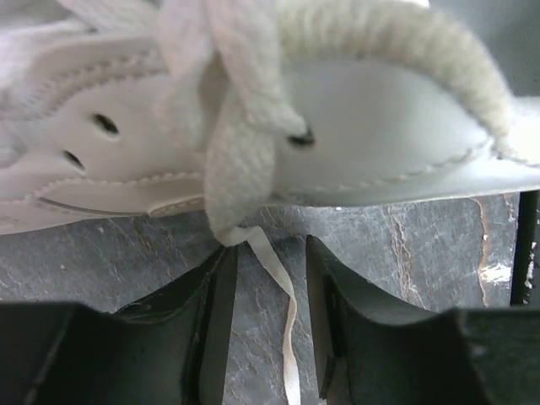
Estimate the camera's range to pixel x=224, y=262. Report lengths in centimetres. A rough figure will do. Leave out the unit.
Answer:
11
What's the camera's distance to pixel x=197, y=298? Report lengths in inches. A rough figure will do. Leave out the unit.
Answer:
3
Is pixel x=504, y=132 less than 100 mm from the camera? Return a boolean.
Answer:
True
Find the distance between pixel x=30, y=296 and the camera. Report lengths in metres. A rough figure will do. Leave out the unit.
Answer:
0.15
